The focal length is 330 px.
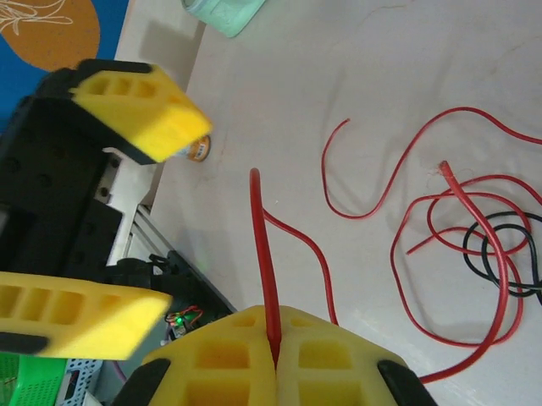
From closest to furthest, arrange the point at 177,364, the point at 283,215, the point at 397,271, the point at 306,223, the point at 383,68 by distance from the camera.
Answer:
the point at 177,364 < the point at 397,271 < the point at 383,68 < the point at 306,223 < the point at 283,215

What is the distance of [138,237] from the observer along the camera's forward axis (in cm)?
75.0

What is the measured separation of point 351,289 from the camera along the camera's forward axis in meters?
0.34

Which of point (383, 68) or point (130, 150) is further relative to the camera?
point (383, 68)

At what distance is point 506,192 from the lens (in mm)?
252

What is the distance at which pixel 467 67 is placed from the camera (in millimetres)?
285

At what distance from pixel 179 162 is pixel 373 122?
42.3cm

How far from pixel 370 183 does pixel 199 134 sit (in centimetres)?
22.4

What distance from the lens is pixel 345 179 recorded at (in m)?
0.36

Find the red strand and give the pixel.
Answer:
[262,245]

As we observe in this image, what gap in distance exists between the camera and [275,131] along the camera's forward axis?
1.505ft

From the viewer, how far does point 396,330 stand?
0.981ft

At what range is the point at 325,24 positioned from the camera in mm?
417

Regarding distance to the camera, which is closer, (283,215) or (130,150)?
(130,150)

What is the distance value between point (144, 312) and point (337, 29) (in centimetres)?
39.9

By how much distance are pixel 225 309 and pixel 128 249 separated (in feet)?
1.35

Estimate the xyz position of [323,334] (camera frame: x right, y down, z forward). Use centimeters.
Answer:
(1.2, 2.9, 7.4)

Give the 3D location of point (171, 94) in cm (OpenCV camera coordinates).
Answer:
(-4.4, -4.9, 15.0)
